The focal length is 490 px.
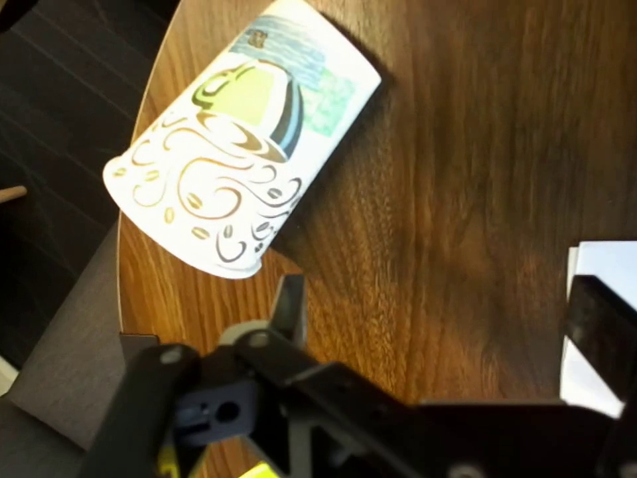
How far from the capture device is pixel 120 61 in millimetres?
1346

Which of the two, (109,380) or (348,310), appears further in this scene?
(109,380)

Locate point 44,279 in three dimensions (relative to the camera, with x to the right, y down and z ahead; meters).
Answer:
(-0.882, 0.130, 1.622)

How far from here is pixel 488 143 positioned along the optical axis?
258 mm

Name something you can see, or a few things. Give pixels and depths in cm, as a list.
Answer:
- cup (233, 140): 21.7 cm

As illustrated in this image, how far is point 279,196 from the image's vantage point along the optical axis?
0.228m

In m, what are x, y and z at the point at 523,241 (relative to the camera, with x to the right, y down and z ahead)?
(0.118, 0.002, 0.273)

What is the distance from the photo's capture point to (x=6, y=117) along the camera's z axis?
1456mm

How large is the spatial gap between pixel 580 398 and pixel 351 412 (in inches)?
10.88

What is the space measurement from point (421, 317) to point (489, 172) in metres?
0.097

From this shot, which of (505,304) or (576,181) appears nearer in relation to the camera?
(576,181)

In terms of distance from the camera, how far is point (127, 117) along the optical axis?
139.7cm

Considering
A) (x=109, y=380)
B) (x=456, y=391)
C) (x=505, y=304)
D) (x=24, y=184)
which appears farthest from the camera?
(x=24, y=184)

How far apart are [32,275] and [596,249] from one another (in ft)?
5.711

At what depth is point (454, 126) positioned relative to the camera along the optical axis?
0.258 meters

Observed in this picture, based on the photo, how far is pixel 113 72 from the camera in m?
1.358

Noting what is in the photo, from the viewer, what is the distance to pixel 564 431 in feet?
0.281

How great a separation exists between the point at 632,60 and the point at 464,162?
0.305 feet
